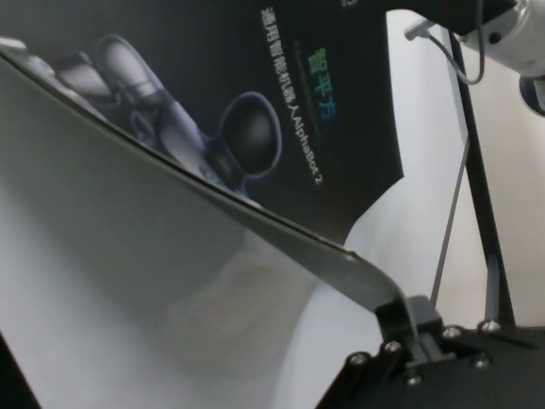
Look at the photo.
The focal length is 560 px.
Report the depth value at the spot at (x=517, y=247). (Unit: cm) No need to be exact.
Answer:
156 centimetres
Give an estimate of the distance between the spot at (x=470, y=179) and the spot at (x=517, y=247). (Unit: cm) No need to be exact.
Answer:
27 centimetres
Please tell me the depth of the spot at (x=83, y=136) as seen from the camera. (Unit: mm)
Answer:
233 millimetres
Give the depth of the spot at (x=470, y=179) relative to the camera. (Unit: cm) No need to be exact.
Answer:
144 centimetres
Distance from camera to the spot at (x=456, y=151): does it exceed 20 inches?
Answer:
yes
